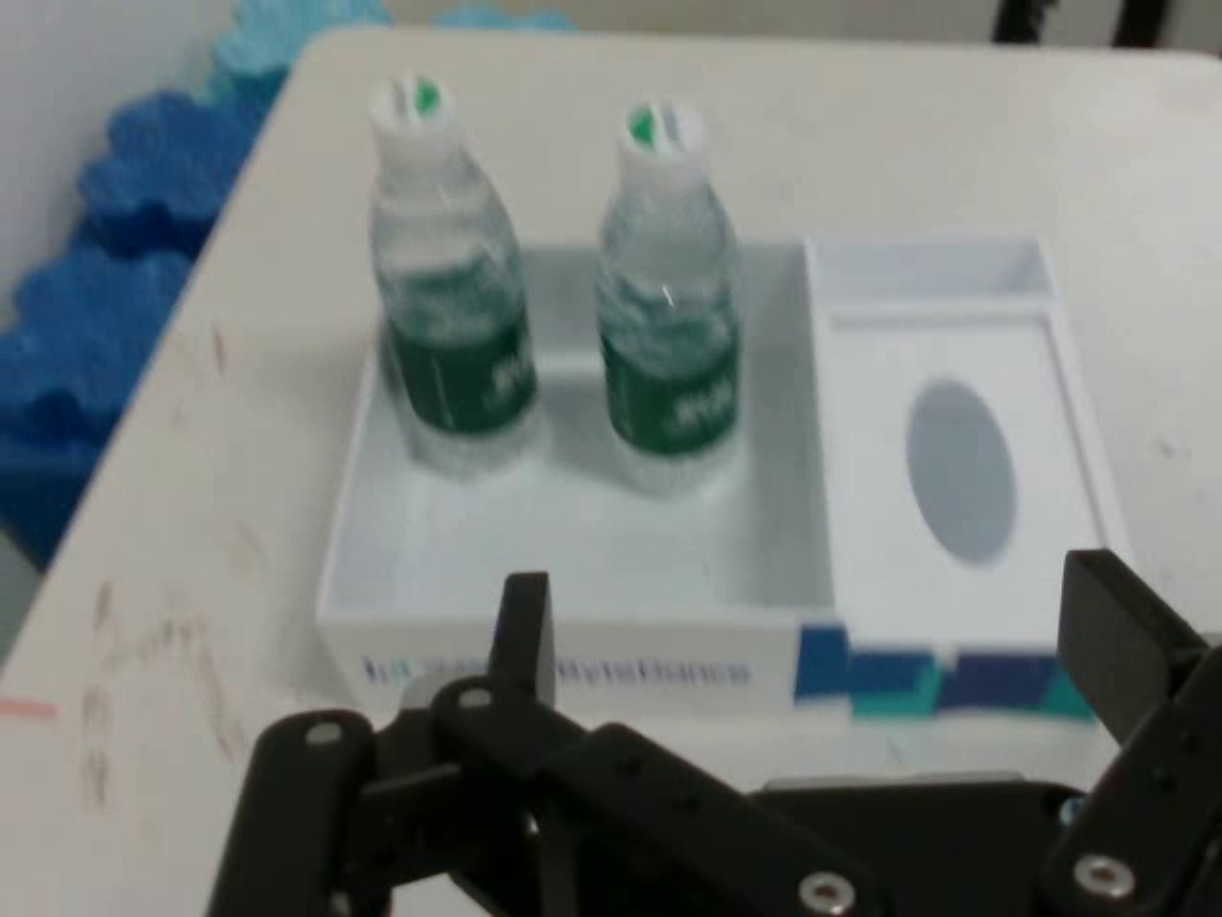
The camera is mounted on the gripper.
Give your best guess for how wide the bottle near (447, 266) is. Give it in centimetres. Around 5.7 centimetres.
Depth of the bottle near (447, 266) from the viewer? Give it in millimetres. Around 444 millimetres.
